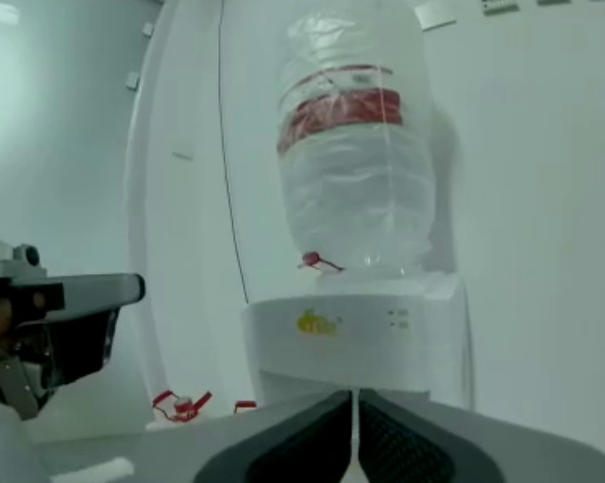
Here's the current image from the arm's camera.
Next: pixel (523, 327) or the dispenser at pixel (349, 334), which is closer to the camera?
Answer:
Closer: the dispenser at pixel (349, 334)
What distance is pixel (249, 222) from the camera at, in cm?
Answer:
Roughly 79.7cm from the viewpoint.
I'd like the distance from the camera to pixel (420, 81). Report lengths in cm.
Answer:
34.7cm or so.
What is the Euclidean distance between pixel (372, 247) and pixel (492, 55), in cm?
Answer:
approx 52.0cm
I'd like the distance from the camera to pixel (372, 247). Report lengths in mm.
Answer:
Roughly 321mm.
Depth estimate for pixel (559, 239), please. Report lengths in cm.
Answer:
Roughly 29.8cm.
